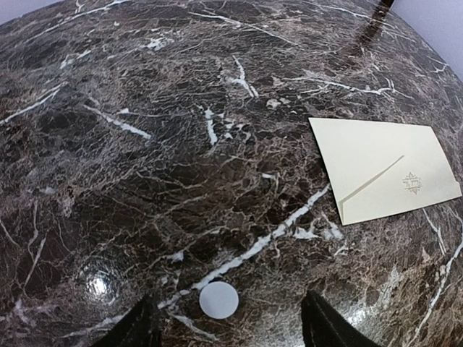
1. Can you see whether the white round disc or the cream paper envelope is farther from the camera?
The cream paper envelope is further away.
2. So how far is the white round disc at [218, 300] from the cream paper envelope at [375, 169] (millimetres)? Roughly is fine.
Around 189 mm, point to point.
